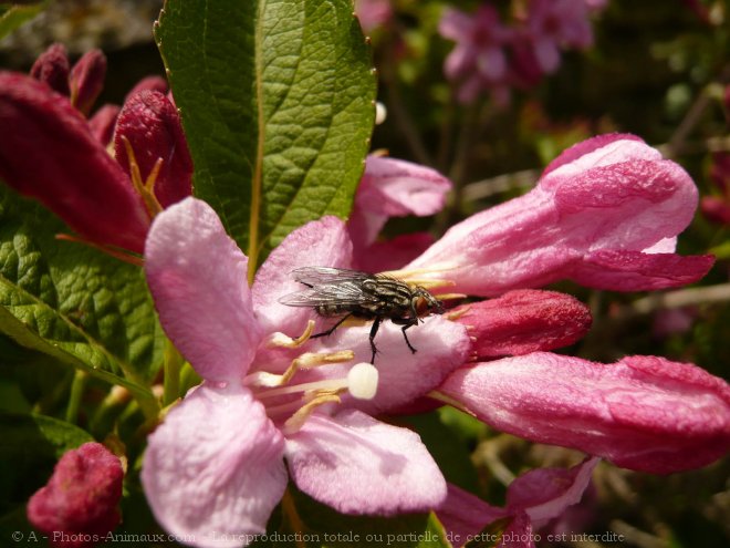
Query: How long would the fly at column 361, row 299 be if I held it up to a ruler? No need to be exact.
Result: 1 centimetre.
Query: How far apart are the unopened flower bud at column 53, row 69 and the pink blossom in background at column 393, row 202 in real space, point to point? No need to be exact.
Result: 3 centimetres.
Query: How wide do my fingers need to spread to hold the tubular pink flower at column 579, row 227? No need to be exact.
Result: 1 centimetre.
